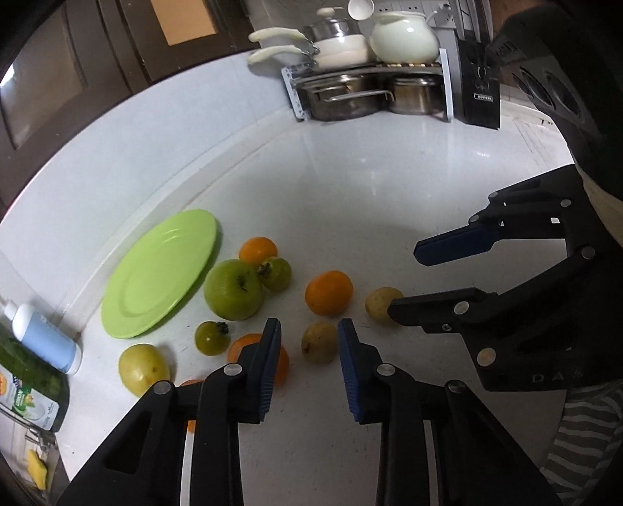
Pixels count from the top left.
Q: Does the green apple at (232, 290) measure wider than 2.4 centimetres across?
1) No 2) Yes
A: 2) Yes
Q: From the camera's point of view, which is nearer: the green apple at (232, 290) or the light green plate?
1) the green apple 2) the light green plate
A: 1) the green apple
